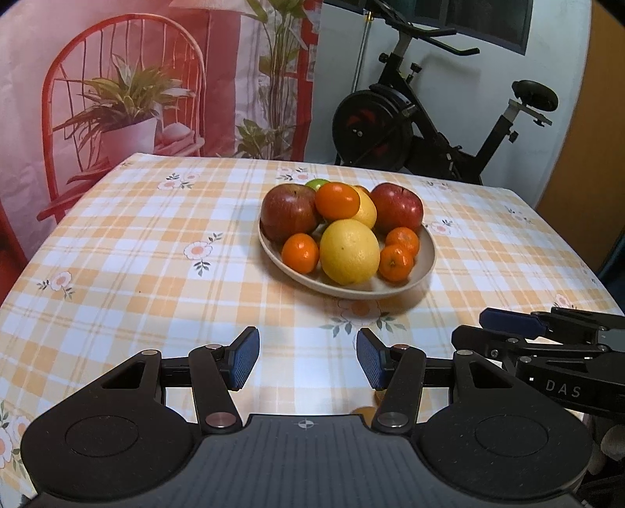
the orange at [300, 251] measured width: 34mm
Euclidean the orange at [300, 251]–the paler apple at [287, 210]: 44mm
